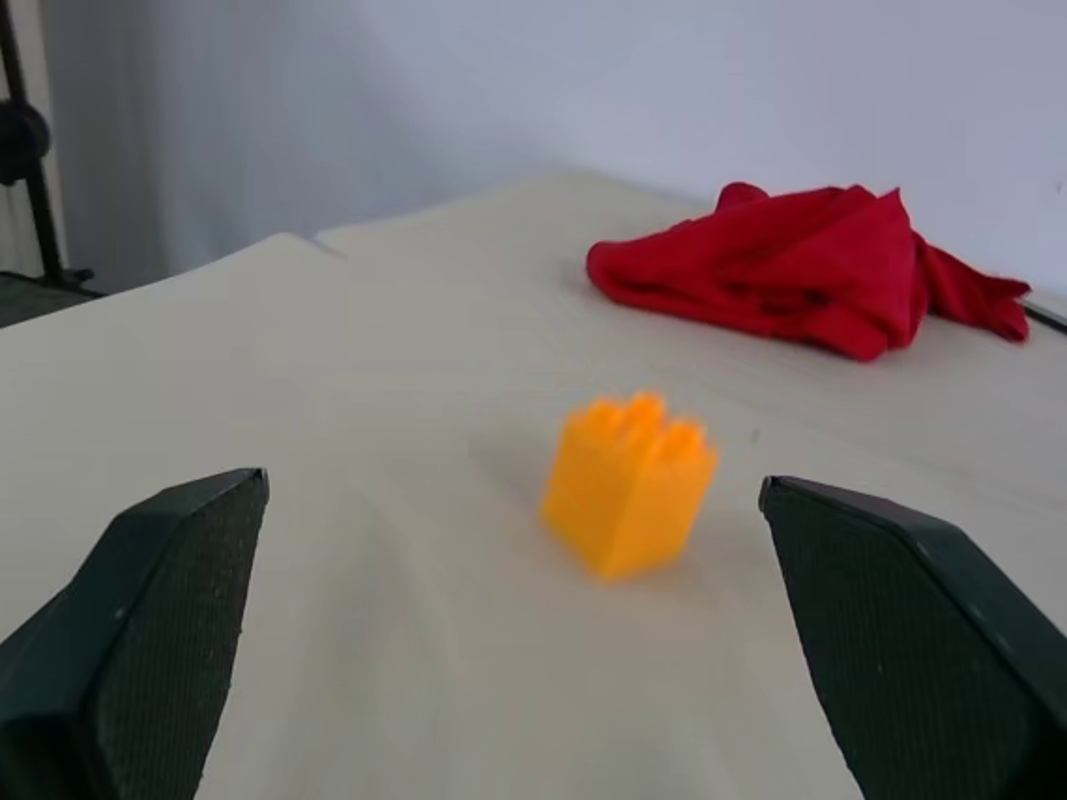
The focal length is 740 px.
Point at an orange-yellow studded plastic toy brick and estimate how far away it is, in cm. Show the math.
Pixel: (631, 473)
Endpoints: (558, 458), (696, 513)
Size in the image = sqrt((696 - 558)^2 + (513 - 458)^2) = 149 px
True size ≈ 4.4 cm
Distance from the camera = focal length * true size / size in the image = 740 * 4.4 / 149 = 21.9 cm
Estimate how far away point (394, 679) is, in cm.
17.1
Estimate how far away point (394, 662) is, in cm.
17.5
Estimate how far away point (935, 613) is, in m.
0.067
